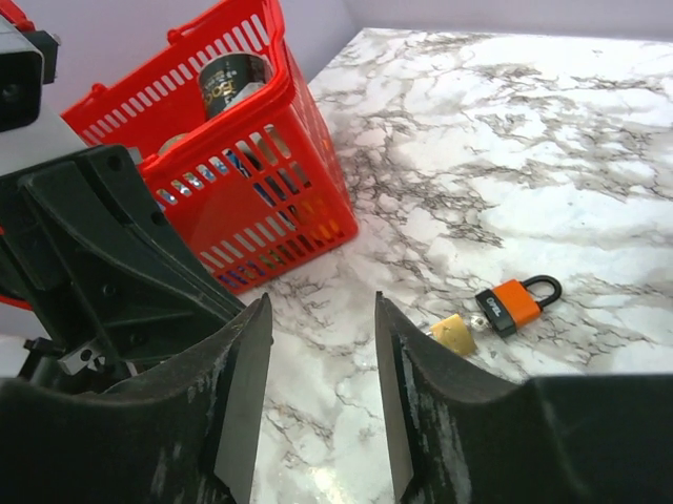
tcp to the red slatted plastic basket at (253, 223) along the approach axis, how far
25 cm
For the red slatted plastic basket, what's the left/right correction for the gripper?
left 9 cm
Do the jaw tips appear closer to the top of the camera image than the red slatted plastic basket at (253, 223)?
no
